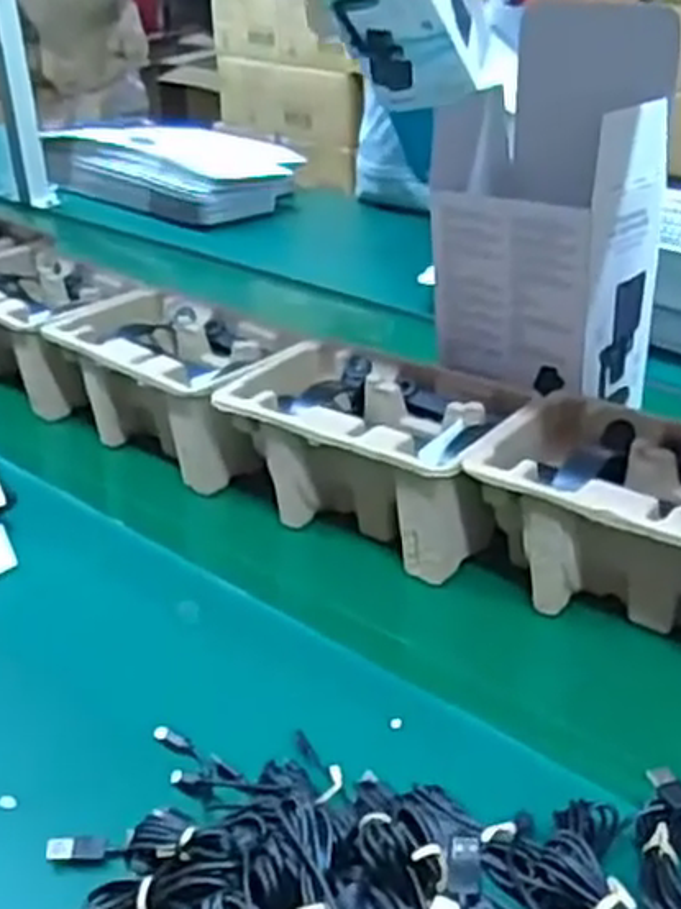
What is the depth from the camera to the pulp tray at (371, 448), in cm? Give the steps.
Edges: (214, 407), (476, 483)
True size across the view ~ 21.9 cm
Size in pixels = sqrt((476 - 214)**2 + (483 - 407)**2) = 273 px
Focal length ~ 1070 px
Distance from the camera = focal length * true size / size in pixels = 1070 * 21.9 / 273 = 85.8 cm
